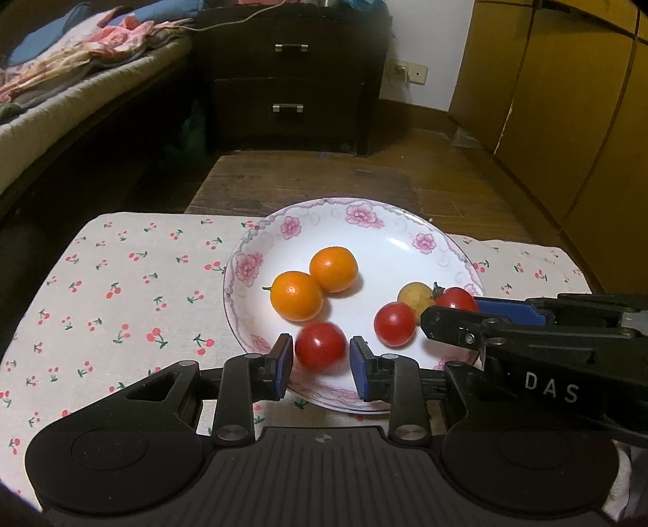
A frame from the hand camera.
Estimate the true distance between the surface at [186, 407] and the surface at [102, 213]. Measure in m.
Straight line: 0.453 m.
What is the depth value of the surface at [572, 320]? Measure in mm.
Estimated at 123 mm.
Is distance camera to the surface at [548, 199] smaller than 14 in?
No
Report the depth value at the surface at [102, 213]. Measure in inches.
Looks like 14.9 in.
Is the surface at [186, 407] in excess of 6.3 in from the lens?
No
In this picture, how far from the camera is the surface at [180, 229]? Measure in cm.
Roughly 26.6 cm from the viewpoint.
